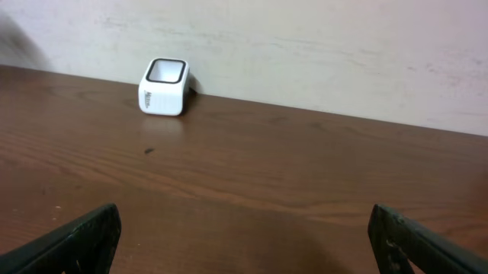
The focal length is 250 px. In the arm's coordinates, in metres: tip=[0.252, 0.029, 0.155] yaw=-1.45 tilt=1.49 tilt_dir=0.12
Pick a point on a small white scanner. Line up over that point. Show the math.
Small white scanner: at (163, 86)
Spot straight below the gripper: below the image
Error right in the image ≈ -0.152 m
Error up in the image ≈ 0.400 m
Image right, in the arm's axes = (cos(yaw), sin(yaw)) = (cos(-1.45), sin(-1.45)) = (0.121, -0.993)
Image up, in the arm's axes = (-sin(yaw), cos(yaw)) = (0.993, 0.121)
Move = error right · image right + error up · image up = -0.152 · (0.121, -0.993) + 0.400 · (0.993, 0.121) = (0.379, 0.199) m
Goal = tip + move = (0.252, 0.029) + (0.379, 0.199) = (0.631, 0.228) m
Distance to move = √(0.379² + 0.199²) = 0.428 m
Lined up before the move (within 0.02 m)? 0.428 ≥ 0.02, so no
